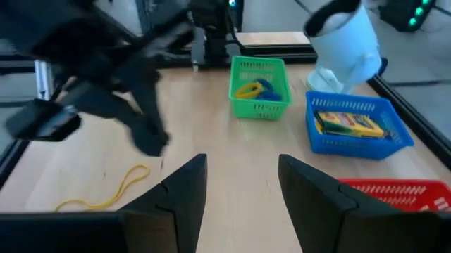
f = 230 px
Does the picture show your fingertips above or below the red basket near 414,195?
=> Above.
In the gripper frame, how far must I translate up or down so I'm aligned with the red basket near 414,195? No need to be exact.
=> Down by 150 mm.
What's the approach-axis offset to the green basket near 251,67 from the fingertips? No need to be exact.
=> Roughly 441 mm.
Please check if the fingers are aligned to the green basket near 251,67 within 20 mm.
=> Nope.
